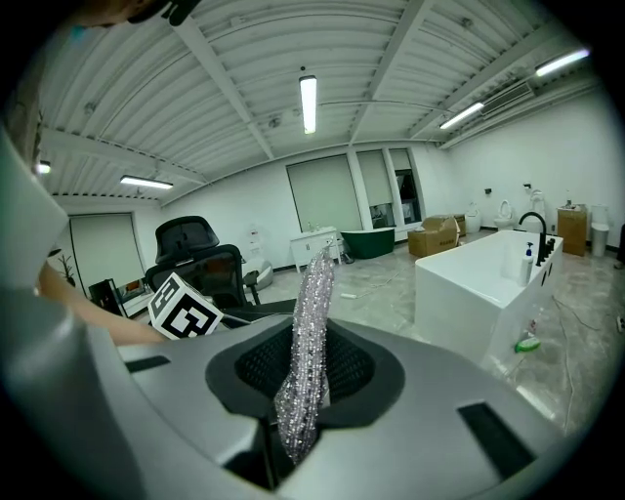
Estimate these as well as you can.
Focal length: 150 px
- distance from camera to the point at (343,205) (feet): 11.4
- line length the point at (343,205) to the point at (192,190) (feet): 12.9
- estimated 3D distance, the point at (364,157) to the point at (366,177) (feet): 1.7
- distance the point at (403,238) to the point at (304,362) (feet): 13.3
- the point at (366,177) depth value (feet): 11.0
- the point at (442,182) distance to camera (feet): 10.1
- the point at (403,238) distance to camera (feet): 11.1
